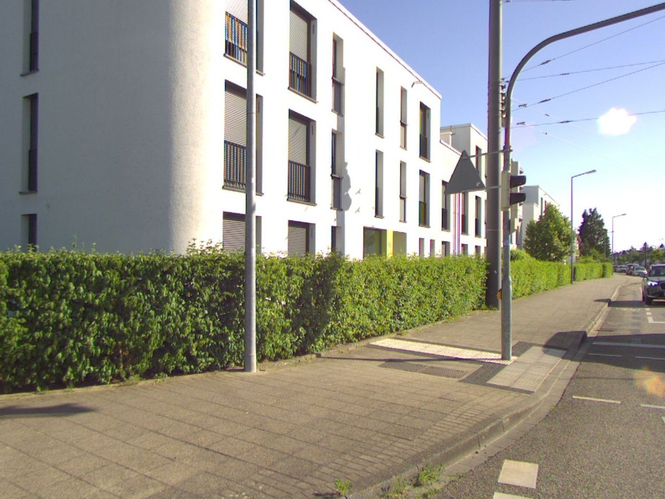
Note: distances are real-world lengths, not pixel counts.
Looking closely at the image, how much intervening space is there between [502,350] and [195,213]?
645 centimetres

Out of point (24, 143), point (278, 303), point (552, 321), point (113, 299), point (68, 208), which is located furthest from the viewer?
point (552, 321)

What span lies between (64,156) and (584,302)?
60.7 ft

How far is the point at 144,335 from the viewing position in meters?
6.13

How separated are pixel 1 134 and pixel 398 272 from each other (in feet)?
34.9

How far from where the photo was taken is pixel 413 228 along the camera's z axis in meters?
21.9

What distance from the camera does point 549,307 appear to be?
1807cm

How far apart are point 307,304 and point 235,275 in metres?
1.58

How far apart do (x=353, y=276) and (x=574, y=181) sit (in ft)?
129

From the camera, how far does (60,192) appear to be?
11.6m

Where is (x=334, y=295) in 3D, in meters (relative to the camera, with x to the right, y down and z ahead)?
(0.02, 0.72, 8.53)

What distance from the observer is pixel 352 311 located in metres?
9.23

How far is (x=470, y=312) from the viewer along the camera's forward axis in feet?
50.7

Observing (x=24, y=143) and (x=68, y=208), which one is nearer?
(x=68, y=208)

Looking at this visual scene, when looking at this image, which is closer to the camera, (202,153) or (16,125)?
(202,153)

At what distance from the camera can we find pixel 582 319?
48.2ft

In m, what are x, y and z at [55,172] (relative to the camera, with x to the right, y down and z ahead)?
(-6.44, -1.73, 11.64)

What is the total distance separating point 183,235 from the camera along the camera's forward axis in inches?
415

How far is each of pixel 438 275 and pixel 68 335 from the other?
9.48 m

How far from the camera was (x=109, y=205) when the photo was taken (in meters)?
10.7

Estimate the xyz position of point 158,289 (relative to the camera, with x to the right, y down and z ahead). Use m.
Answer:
(-2.05, 0.45, 5.98)

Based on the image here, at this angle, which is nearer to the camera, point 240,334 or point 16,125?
point 240,334

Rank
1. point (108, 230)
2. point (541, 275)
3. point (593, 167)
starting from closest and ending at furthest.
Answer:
point (108, 230), point (541, 275), point (593, 167)
